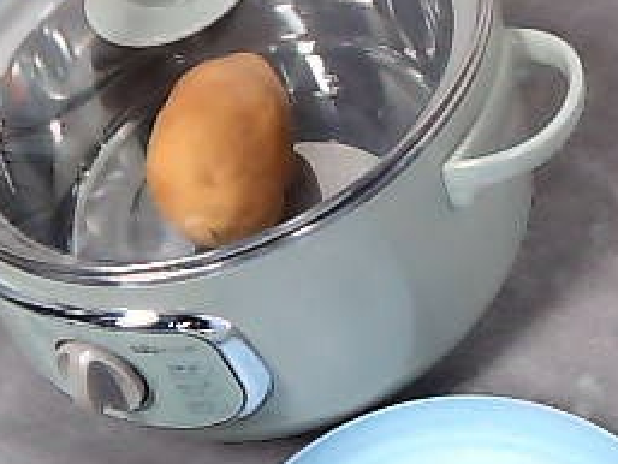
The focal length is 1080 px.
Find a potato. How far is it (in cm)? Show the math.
Location: (222, 164)
Edge pixels: (147, 158), (291, 142)
Apparent size = √((291 − 147)² + (158 − 142)²) = 145 px
Real size ≈ 6.3 cm
Depth = focal length × real size / apparent size = 1080 × 6.3 / 145 = 46.9 cm
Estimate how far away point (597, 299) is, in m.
0.479
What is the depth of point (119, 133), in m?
0.531
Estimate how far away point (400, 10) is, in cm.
47.2
